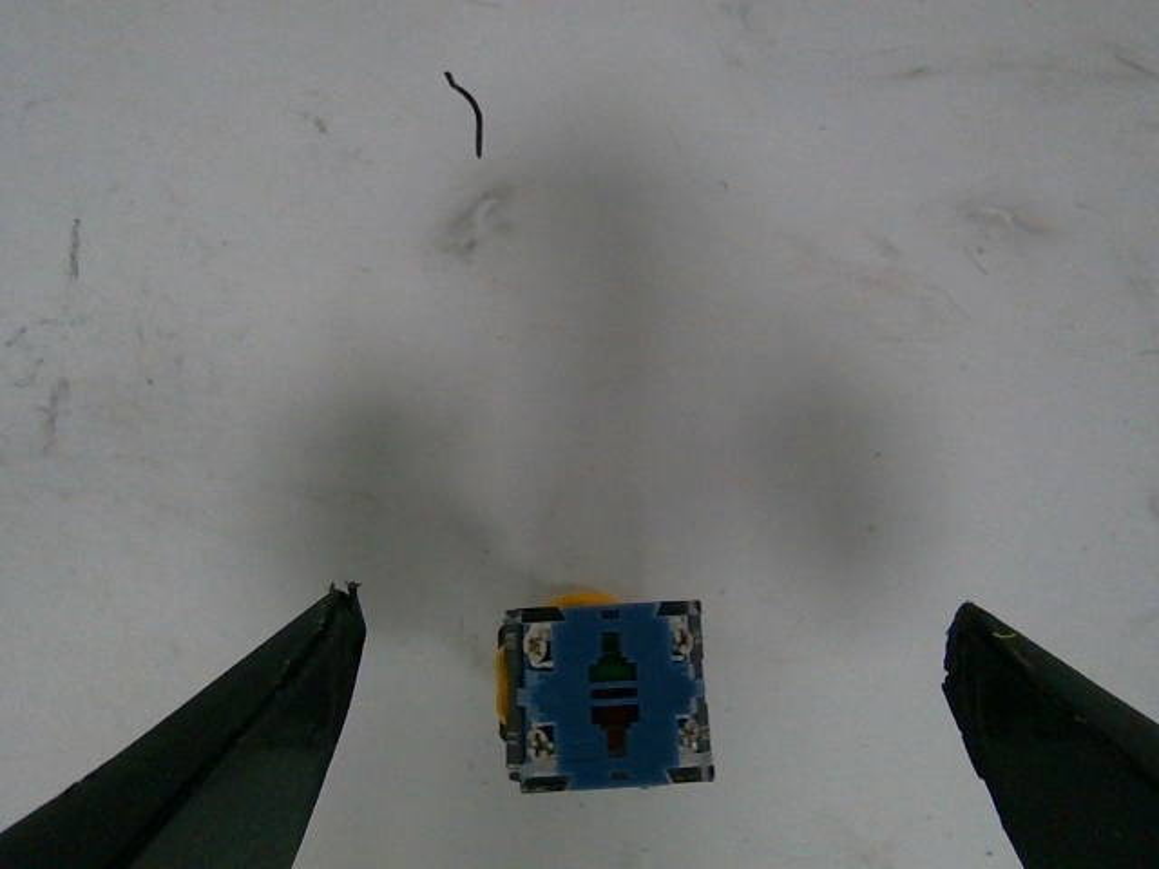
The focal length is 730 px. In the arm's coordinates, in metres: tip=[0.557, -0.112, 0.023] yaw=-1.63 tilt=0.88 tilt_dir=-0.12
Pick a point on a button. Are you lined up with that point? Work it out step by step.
Button: at (613, 697)
Spot straight below the gripper: (621, 616)
Error right in the picture ≈ -0.001 m
Error up in the picture ≈ -0.013 m
Picture right, in the arm's axes = (cos(yaw), sin(yaw)) = (cos(-1.63), sin(-1.63)) = (-0.059, -0.998)
Picture up, in the arm's axes = (-sin(yaw), cos(yaw)) = (0.998, -0.059)
Move = error right · picture right + error up · picture up = -0.001 · (-0.059, -0.998) + (-0.013) · (0.998, -0.059) = (-0.013, 0.002) m
Target = tip + move = (0.557, -0.112) + (-0.013, 0.002) = (0.544, -0.110) m
Distance to move = √((-0.013)² + 0.002²) = 0.013 m
Lined up (within 0.02 m)? 0.013 < 0.02, so yes
